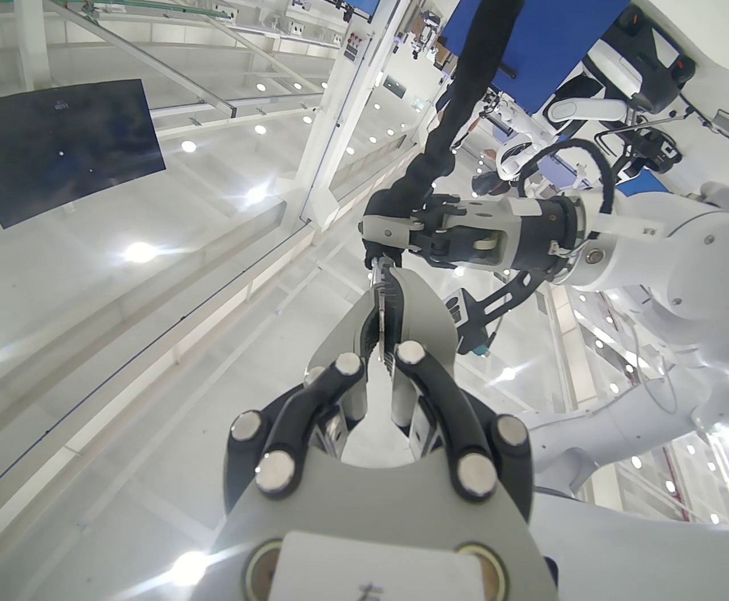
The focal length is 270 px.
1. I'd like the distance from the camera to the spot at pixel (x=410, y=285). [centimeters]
12 centimetres
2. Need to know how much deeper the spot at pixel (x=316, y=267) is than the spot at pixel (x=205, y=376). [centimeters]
141 centimetres
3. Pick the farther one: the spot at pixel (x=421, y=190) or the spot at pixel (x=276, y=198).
the spot at pixel (x=276, y=198)
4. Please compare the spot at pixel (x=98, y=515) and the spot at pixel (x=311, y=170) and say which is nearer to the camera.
the spot at pixel (x=98, y=515)
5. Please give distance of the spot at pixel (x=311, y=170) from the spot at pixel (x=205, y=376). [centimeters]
355 centimetres
